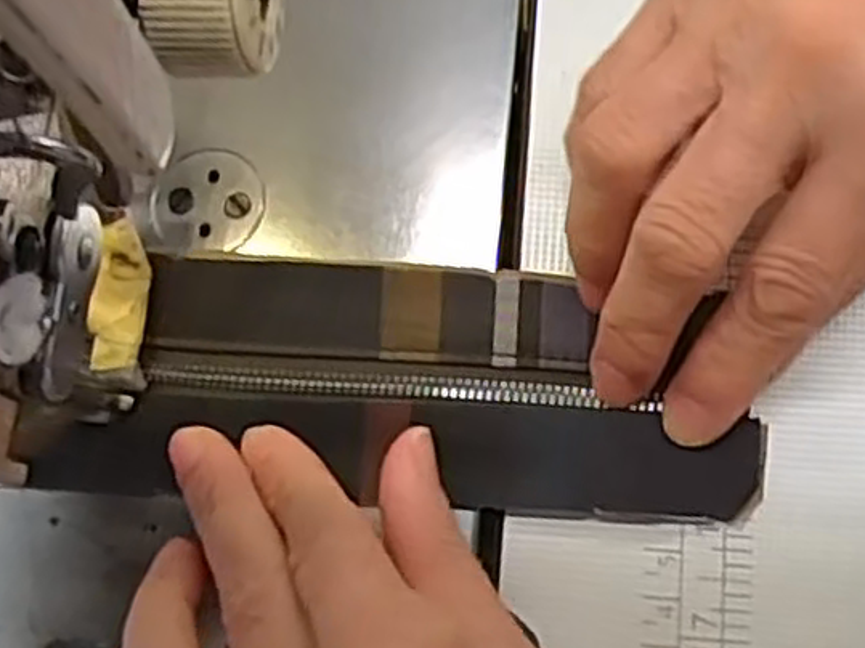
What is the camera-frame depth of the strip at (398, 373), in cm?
23.5
